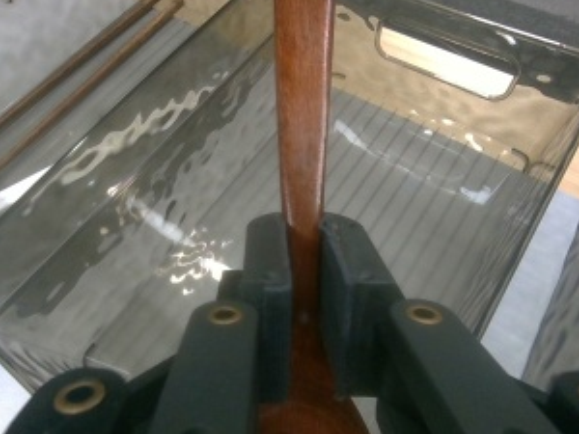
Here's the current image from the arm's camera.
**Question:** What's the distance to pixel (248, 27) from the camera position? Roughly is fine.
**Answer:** Roughly 26 centimetres

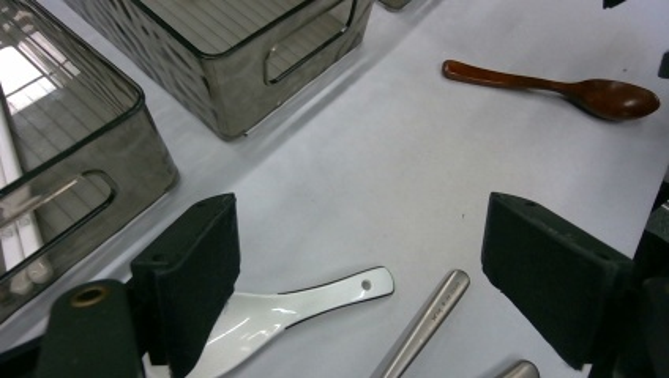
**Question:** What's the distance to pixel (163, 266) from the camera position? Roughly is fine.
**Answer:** Roughly 6 centimetres

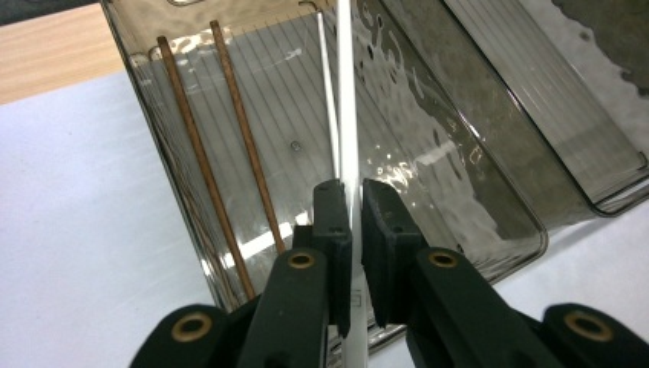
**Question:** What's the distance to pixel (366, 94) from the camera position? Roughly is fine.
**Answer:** Roughly 27 centimetres

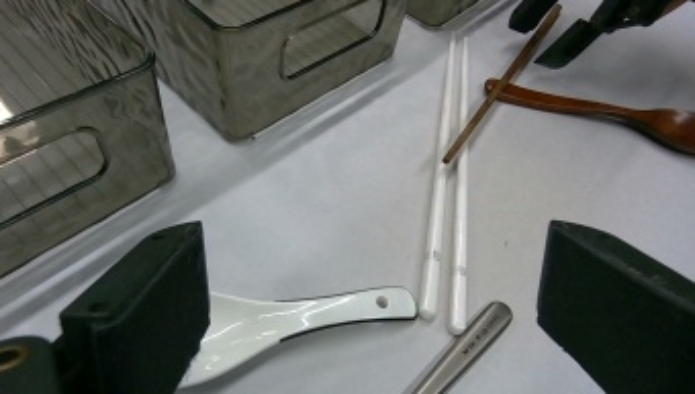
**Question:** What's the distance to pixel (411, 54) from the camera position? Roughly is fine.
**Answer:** Roughly 34 centimetres

